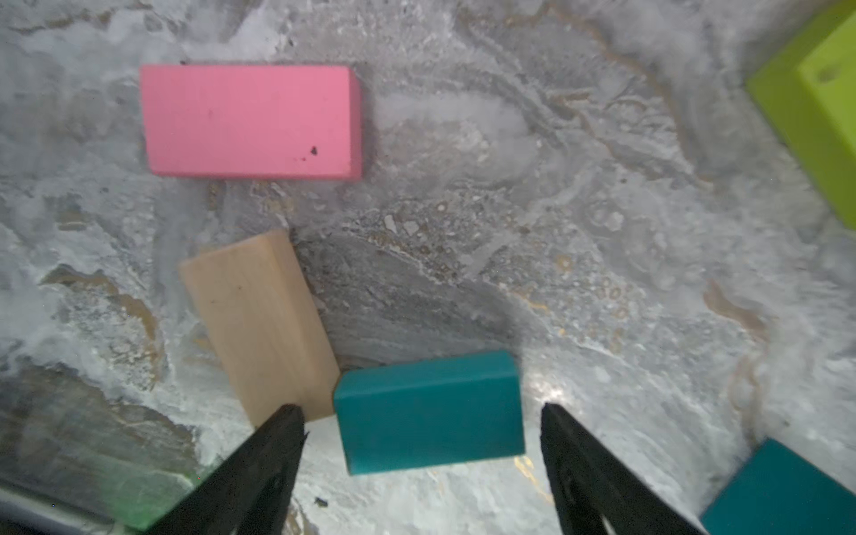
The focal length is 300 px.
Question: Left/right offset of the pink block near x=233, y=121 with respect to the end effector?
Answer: 55mm to the left

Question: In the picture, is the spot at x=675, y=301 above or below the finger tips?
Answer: above

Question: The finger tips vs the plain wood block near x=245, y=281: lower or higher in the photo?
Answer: lower

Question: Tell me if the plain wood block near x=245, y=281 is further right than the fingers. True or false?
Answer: false

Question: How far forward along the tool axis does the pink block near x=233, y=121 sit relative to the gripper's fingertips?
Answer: 32mm

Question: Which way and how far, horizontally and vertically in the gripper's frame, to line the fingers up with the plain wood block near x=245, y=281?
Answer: 54mm to the left, then 39mm up

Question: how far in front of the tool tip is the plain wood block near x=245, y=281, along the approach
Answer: 16mm

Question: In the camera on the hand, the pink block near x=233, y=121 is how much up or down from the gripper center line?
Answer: 81mm up

